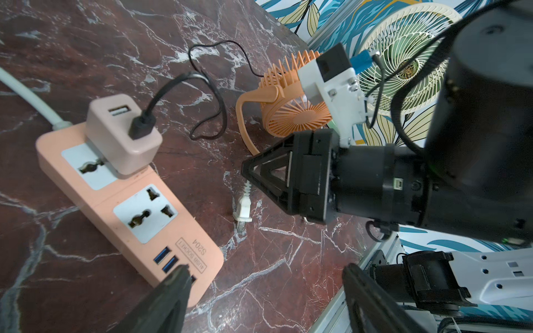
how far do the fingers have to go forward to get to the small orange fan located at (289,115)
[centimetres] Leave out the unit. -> 22.2
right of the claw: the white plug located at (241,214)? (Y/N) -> N
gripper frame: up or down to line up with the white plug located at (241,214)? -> down
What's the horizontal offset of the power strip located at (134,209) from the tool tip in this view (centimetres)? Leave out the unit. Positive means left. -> 10.2
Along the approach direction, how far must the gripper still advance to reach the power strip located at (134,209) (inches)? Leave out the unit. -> 2.1
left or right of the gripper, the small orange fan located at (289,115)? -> right
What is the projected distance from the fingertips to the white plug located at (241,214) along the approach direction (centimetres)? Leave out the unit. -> 10.9
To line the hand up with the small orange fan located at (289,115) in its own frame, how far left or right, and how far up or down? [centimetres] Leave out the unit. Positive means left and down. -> (-3.7, -2.5)
